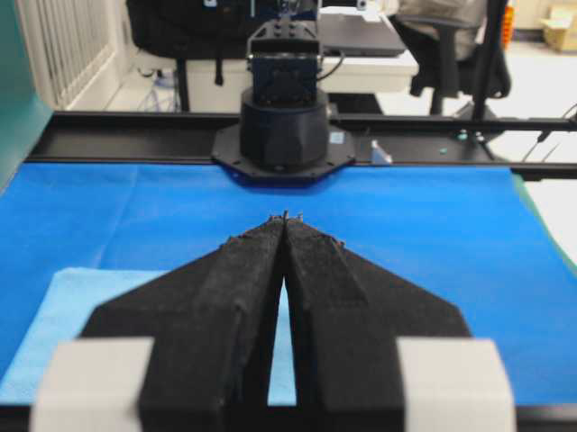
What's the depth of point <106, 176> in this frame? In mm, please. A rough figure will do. ~815 mm
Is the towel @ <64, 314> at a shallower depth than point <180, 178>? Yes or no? yes
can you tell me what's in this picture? a black gripper with pale fingertips reaches over a blue-covered table with a light blue cloth lying on it, and a dark robot base and some office furniture are in the background.
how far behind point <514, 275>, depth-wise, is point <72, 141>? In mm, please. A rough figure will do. ~787 mm
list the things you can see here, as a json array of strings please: ["black gripper with pale fingertips", "light blue cloth", "blue table cover", "dark robot base", "black metal rail", "white desk", "cables"]
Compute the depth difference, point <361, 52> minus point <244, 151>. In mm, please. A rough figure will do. ~460 mm
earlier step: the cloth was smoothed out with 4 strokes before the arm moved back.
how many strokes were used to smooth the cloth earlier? 4 strokes
